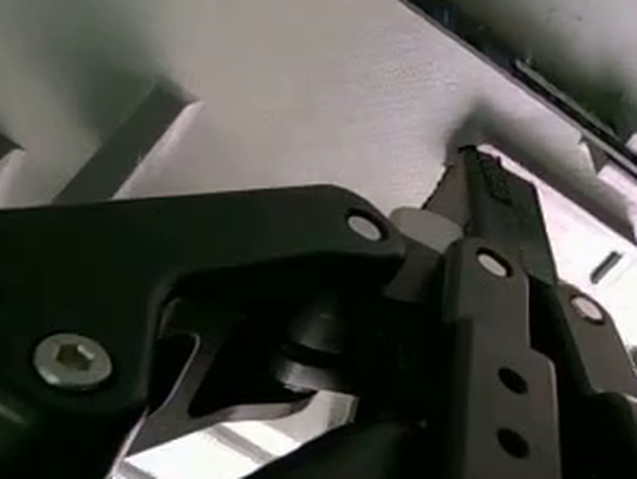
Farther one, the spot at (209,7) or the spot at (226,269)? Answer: spot at (209,7)
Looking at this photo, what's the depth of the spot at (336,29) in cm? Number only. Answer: 22.9
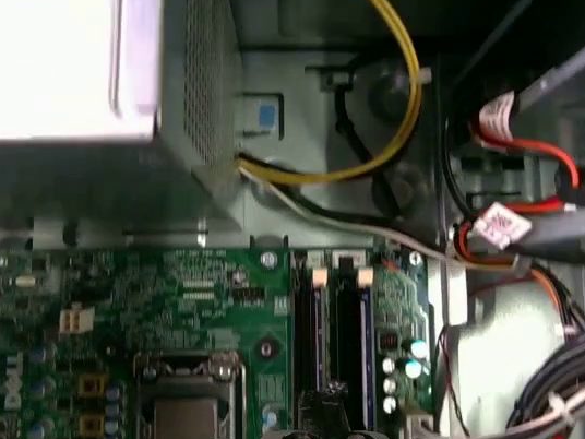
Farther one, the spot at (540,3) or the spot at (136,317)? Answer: spot at (136,317)
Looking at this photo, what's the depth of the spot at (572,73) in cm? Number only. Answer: 13.5
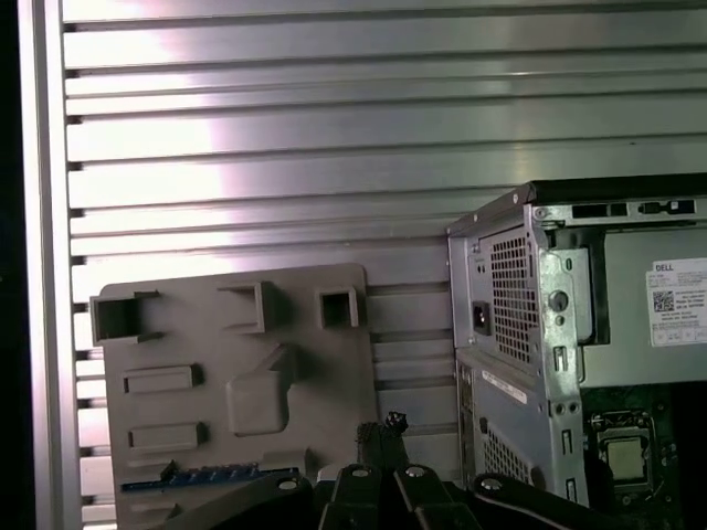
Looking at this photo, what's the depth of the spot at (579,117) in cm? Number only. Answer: 37.9
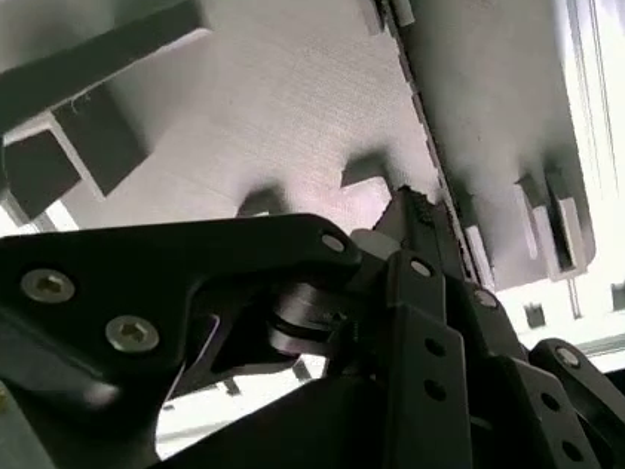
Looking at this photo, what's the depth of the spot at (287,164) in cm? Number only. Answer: 23.8
